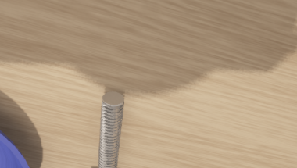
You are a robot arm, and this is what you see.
point (16, 29) distance from viewpoint: 155 millimeters
less depth (point (179, 90) vs point (1, 11)): point (1, 11)
depth reading for point (172, 130): 188 millimeters
point (200, 15) observed depth: 152 millimeters
point (167, 122) distance from the bolt at (110, 138): 29 millimeters
the bolt at (110, 138) camera distance: 174 millimeters
distance from camera to point (40, 85): 171 millimeters
estimated depth of point (167, 122): 185 millimeters
